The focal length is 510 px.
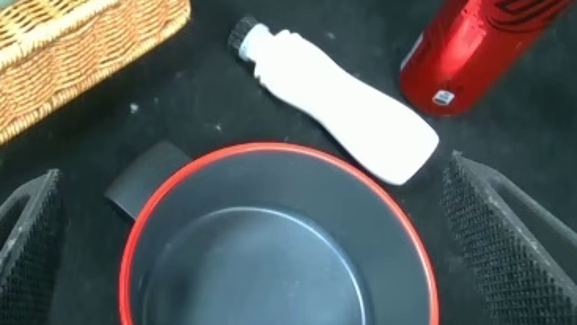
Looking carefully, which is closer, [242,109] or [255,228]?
[255,228]

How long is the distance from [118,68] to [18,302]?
27.7 cm

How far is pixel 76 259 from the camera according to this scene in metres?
0.273

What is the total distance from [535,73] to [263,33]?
0.222 meters

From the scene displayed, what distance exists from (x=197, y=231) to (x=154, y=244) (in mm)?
38

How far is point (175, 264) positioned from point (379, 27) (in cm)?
24.5

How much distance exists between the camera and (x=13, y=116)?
0.286m

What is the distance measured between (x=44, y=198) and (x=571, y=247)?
99 mm

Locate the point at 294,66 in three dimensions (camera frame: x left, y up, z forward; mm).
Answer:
(-3, 61, 334)

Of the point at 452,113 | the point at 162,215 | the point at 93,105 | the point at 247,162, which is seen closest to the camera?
the point at 162,215

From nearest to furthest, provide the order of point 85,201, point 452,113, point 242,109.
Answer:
point 85,201 → point 242,109 → point 452,113

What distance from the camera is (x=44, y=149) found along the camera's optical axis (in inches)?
11.73

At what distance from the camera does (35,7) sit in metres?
0.338

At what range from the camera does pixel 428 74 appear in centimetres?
35.6

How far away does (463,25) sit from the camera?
0.319 meters

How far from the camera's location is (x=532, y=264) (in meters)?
0.095

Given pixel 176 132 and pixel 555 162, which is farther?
pixel 555 162

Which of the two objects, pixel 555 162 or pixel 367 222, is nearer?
pixel 367 222

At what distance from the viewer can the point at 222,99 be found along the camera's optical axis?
13.66 inches

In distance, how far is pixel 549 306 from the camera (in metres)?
0.091

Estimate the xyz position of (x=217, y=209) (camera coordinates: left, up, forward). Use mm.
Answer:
(43, -29, 305)

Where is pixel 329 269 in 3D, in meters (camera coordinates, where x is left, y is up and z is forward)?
(-0.023, -0.064, 0.307)

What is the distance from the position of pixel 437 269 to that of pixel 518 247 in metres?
0.239
